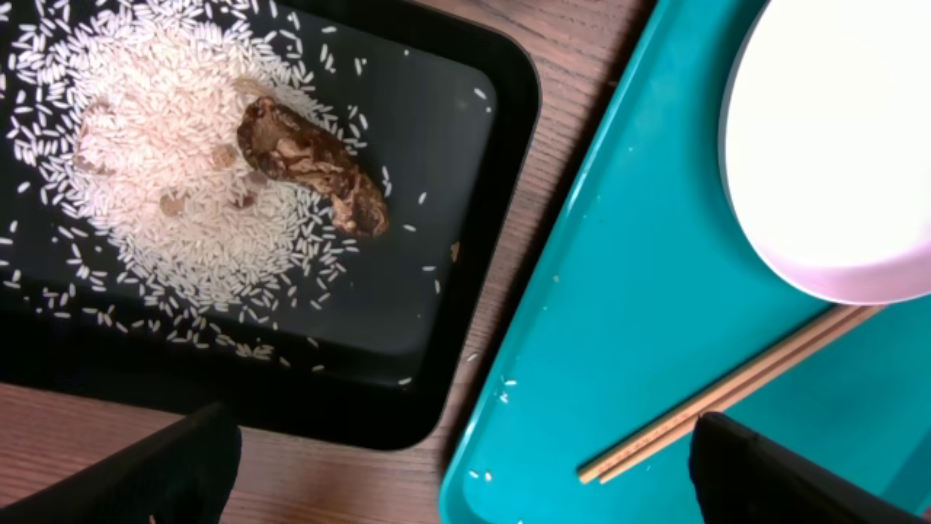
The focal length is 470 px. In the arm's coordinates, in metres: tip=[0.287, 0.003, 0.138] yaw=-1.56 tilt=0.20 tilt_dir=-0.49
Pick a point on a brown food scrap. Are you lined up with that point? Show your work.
Brown food scrap: pixel (288, 147)
Spot straight below the gripper: (437, 252)
Error right in the image ≈ -0.059 m
Error up in the image ≈ 0.051 m
Image right, in the arm's axes = (cos(yaw), sin(yaw)) = (cos(-1.56), sin(-1.56)) = (0.011, -1.000)
Image up, in the arm's axes = (-sin(yaw), cos(yaw)) = (1.000, 0.011)
Move = error right × image right + error up × image up = -0.059 × (0.011, -1.000) + 0.051 × (1.000, 0.011) = (0.050, 0.060) m
New position = tip + move = (0.287, 0.003) + (0.050, 0.060) = (0.337, 0.063) m
Distance to move = √(0.050² + 0.060²) = 0.078 m
Lined up (within 0.02 m)? 0.078 ≥ 0.02, so no
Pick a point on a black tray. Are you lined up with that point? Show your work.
Black tray: pixel (389, 332)
Spot straight below the gripper: (437, 252)
Error right in the image ≈ -0.024 m
Error up in the image ≈ -0.043 m
Image right, in the arm's axes = (cos(yaw), sin(yaw)) = (cos(-1.56), sin(-1.56)) = (0.011, -1.000)
Image up, in the arm's axes = (-sin(yaw), cos(yaw)) = (1.000, 0.011)
Move = error right × image right + error up × image up = -0.024 × (0.011, -1.000) + (-0.043) × (1.000, 0.011) = (-0.043, 0.024) m
New position = tip + move = (0.287, 0.003) + (-0.043, 0.024) = (0.244, 0.027) m
Distance to move = √((-0.043)² + 0.024²) = 0.049 m
Lined up (within 0.02 m)? 0.049 ≥ 0.02, so no
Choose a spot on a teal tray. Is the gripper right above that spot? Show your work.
Teal tray: pixel (655, 304)
Spot straight below the gripper: (437, 252)
Error right in the image ≈ 0.117 m
Error up in the image ≈ -0.030 m
Image right, in the arm's axes = (cos(yaw), sin(yaw)) = (cos(-1.56), sin(-1.56)) = (0.011, -1.000)
Image up, in the arm's axes = (-sin(yaw), cos(yaw)) = (1.000, 0.011)
Move = error right × image right + error up × image up = 0.117 × (0.011, -1.000) + (-0.030) × (1.000, 0.011) = (-0.029, -0.117) m
New position = tip + move = (0.287, 0.003) + (-0.029, -0.117) = (0.258, -0.114) m
Distance to move = √((-0.029)² + (-0.117)²) = 0.121 m
Lined up (within 0.02 m)? 0.121 ≥ 0.02, so no
